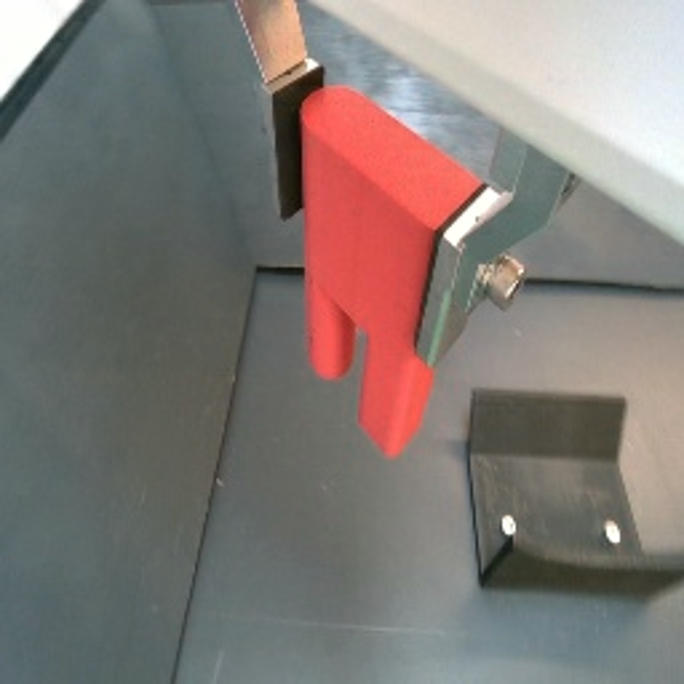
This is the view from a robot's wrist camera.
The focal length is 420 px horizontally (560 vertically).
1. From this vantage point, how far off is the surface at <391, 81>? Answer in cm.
Close to 41.4 cm.
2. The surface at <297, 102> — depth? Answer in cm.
It's 14.3 cm away.
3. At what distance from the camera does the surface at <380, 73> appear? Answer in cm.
Maybe 41.4 cm.
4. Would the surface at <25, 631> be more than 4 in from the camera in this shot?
yes
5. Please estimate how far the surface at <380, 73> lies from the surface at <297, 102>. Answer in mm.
Somewhere around 311 mm.
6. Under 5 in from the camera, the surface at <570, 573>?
no
